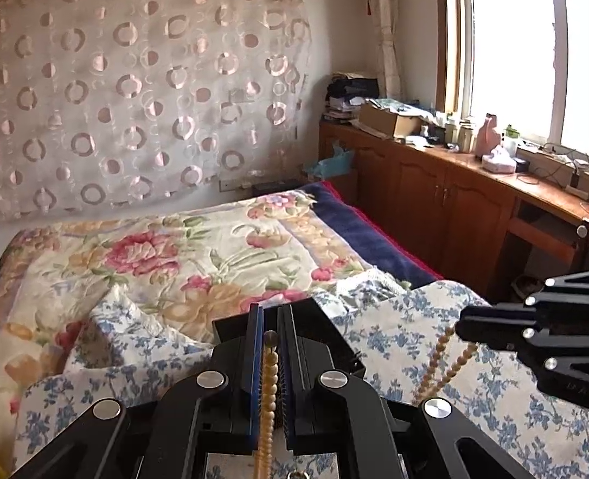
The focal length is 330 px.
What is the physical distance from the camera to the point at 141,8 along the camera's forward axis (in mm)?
1428

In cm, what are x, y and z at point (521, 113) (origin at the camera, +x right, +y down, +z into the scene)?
(126.5, -67.5, 142.9)

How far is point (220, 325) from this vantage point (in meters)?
0.36

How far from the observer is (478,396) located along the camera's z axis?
0.33m

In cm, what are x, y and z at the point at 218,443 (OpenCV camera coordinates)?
(-1.6, 4.7, 6.4)

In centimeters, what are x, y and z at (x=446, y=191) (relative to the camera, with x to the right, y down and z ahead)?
(73.3, -22.3, 148.2)

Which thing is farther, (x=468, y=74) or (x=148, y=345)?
(x=468, y=74)

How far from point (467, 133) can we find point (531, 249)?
0.70 meters

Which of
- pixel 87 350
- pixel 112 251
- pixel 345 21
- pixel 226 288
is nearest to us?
pixel 87 350

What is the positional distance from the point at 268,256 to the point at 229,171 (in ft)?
3.92

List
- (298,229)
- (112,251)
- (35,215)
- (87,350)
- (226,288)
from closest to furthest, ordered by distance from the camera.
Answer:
1. (87,350)
2. (226,288)
3. (112,251)
4. (298,229)
5. (35,215)

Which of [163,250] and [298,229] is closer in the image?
[163,250]

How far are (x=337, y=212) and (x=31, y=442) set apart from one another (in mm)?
1326

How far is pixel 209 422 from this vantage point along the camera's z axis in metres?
0.07

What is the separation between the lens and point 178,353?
66.7cm

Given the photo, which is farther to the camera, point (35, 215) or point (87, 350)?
point (35, 215)

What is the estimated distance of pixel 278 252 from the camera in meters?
1.14

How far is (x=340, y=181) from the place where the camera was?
78.02 inches

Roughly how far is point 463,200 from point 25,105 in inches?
94.48

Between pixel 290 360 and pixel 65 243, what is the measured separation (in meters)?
1.33

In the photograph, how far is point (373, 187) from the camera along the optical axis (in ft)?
6.42

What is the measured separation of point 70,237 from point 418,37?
2228mm

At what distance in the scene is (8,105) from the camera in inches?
50.21
